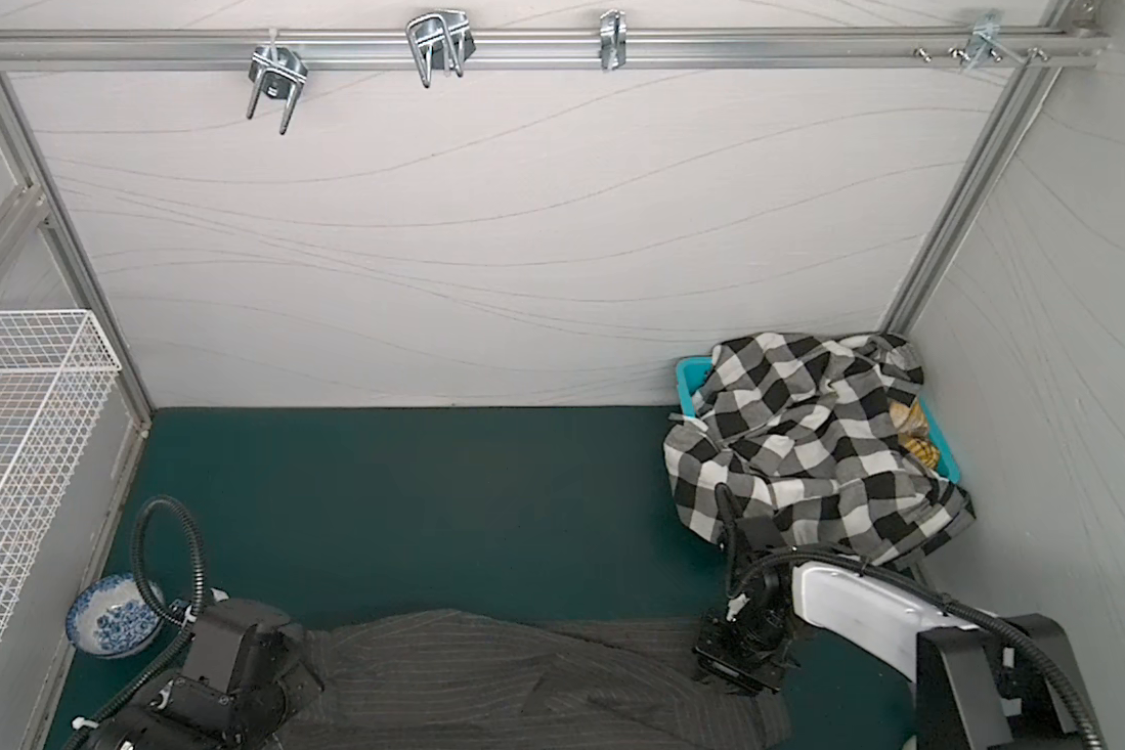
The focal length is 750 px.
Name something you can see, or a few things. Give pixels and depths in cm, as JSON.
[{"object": "metal double hook", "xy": [441, 43], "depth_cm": 79.1}, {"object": "teal plastic basket", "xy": [691, 375], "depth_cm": 116.8}, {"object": "metal bracket with bolts", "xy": [982, 40], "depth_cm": 79.1}, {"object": "yellow patterned cloth", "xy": [905, 417], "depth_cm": 108.1}]
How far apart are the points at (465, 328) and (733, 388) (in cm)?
42.2
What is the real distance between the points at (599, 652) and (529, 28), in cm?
72.7
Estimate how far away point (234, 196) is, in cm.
98.5
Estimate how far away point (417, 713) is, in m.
0.862
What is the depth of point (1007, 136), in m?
0.913
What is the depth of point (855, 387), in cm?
108.3
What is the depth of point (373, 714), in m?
0.821
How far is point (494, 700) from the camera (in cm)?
86.9
